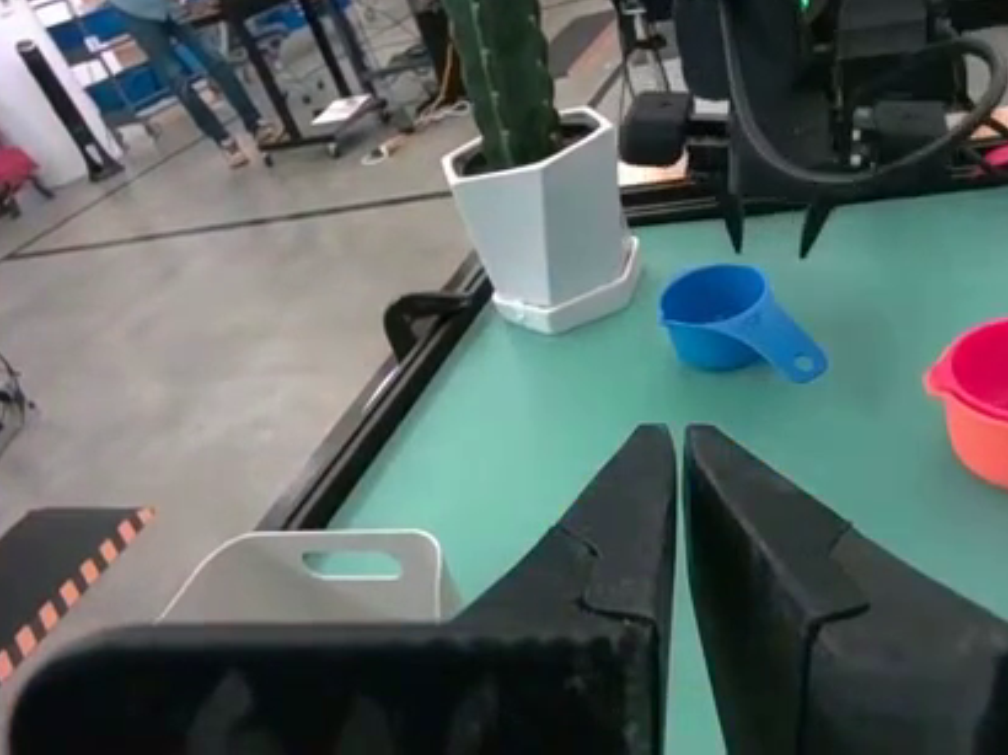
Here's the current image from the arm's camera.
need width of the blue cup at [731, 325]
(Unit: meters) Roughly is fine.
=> Approximately 0.07 m.
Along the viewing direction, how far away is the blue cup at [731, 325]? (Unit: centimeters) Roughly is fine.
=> Roughly 50 cm from the viewpoint.
